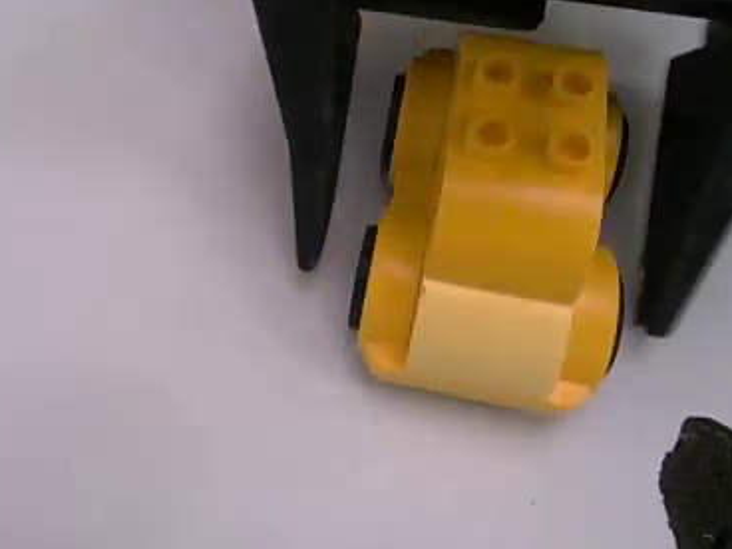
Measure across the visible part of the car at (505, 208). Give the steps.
Physical size ≈ 8.4 cm
Edge pixels: (471, 400), (536, 42)
Size in pixels = √((536 - 471)² + (400 - 42)²) = 364 px
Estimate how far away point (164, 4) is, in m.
0.26
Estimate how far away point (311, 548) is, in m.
0.18
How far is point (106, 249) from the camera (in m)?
0.21
